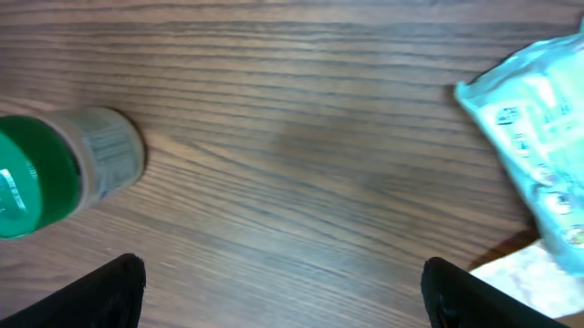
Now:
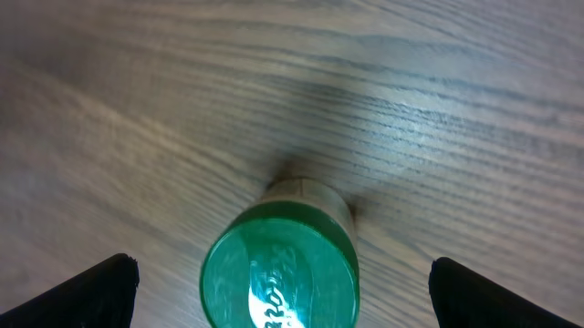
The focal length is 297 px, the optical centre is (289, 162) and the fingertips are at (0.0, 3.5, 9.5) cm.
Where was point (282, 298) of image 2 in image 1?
out of view
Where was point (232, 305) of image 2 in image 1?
out of view
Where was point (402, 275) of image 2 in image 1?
[194, 172]
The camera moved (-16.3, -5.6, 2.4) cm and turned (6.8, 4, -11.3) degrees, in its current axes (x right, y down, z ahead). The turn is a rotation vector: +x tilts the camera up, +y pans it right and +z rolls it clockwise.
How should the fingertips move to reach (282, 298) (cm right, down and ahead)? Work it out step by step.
Match in image 1: out of view, so can't triangulate
Depth ≈ 11.6 cm
Right of the camera = (x − centre x) × depth ÷ focal length = (282 − 289) × 11.6 ÷ 297 = -0.3 cm
Down from the camera = (y − centre y) × depth ÷ focal length = (298 − 162) × 11.6 ÷ 297 = 5.3 cm
From the fingertips = (right, down, depth) − fingertips = (-0.3, 5.3, 11.6) − (0.0, 3.5, 9.5) = (-0.3, 1.8, 2.1) cm
Is that point where the fingertips would close? no
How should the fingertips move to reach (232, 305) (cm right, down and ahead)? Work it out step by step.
Match in image 1: out of view, so can't triangulate
Depth ≈ 12.0 cm
Right of the camera = (x − centre x) × depth ÷ focal length = (232 − 289) × 12.0 ÷ 297 = -2.3 cm
Down from the camera = (y − centre y) × depth ÷ focal length = (305 − 162) × 12.0 ÷ 297 = 5.8 cm
From the fingertips = (right, down, depth) − fingertips = (-2.3, 5.8, 12.0) − (0.0, 3.5, 9.5) = (-2.3, 2.3, 2.5) cm
Is that point where the fingertips would close? no
